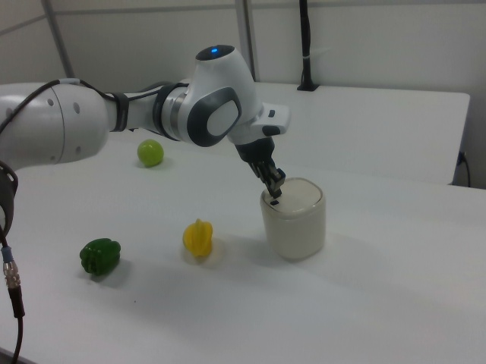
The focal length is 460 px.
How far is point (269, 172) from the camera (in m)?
0.926
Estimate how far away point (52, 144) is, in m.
0.584
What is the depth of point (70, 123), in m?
0.584
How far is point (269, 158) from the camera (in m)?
0.909
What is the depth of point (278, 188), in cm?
98.4
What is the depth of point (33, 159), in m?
0.585
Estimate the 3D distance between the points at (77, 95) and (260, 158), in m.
0.395
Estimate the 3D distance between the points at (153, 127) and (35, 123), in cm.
28.1
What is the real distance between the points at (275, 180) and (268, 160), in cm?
4.1
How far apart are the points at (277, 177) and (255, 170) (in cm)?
7.2
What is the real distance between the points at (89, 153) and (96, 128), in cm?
3.8
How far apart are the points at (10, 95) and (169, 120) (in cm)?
27.4
